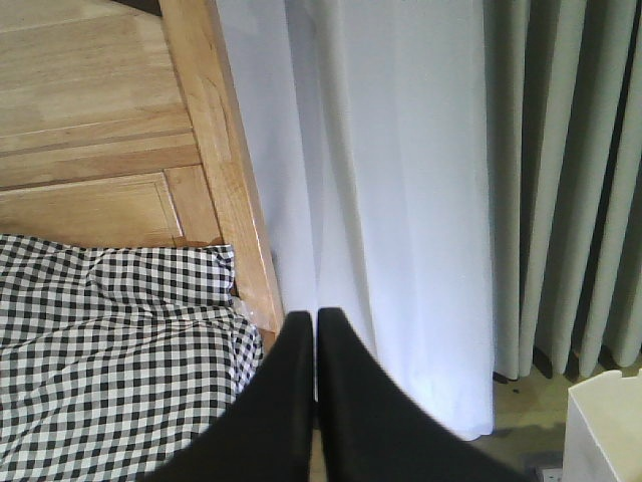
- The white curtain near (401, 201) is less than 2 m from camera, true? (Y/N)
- Y
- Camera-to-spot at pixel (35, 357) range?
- About 0.685 m from the camera.
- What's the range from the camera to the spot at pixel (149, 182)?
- Roughly 0.800 m from the viewpoint.
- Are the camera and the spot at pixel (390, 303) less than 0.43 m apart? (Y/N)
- N
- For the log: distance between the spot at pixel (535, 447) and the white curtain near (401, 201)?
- About 0.657 m, straight-line.
